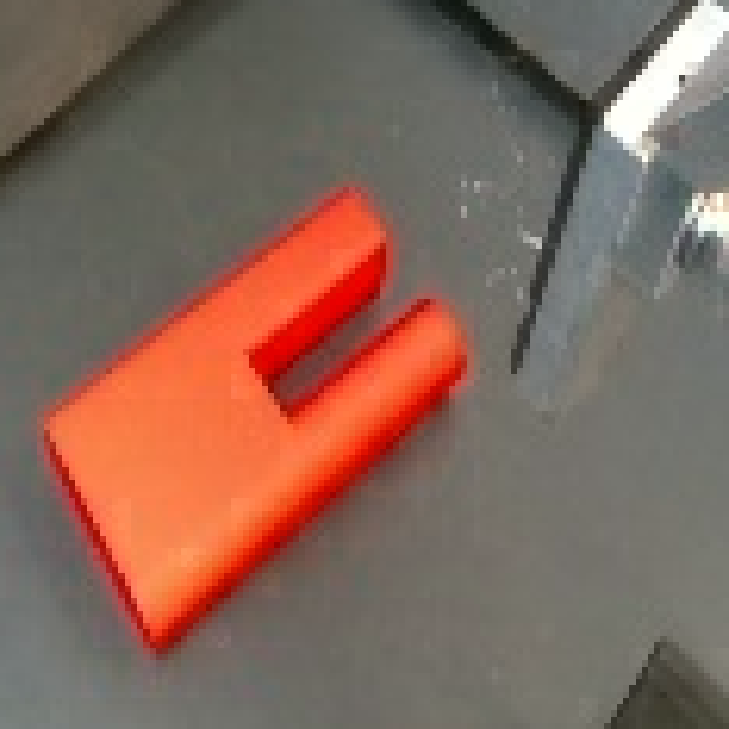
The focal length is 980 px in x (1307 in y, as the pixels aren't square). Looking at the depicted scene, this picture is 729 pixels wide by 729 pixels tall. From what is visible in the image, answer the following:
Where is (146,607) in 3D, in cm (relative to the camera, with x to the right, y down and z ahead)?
(-5.0, 4.2, 22.1)

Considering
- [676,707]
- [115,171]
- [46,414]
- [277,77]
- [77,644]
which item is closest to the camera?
[676,707]

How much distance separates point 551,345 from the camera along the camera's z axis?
0.441ft

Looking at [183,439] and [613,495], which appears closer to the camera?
[183,439]

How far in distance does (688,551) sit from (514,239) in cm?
8.4

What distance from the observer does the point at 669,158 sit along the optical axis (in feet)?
0.361

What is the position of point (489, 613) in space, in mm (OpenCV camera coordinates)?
(31, 47, 252)

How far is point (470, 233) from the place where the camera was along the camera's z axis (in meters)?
0.302

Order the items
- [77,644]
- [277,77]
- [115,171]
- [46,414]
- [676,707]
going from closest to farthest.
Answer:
[676,707] < [77,644] < [46,414] < [115,171] < [277,77]

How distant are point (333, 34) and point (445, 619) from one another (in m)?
0.159

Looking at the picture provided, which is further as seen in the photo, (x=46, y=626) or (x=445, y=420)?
(x=445, y=420)

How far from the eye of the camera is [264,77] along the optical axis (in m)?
0.320

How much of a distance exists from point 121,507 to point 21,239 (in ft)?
0.284

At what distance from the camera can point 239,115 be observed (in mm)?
312

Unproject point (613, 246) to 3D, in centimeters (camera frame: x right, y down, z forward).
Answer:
(2.9, -1.1, 11.8)

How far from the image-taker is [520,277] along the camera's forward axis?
0.298m

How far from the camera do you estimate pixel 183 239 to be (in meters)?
0.288

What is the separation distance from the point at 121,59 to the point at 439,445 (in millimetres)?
144

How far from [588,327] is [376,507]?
0.138 meters

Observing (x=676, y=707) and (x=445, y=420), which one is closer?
(x=676, y=707)

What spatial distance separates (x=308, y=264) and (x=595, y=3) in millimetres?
121

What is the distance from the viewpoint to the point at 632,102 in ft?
0.371

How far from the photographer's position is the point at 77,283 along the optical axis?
0.278 meters
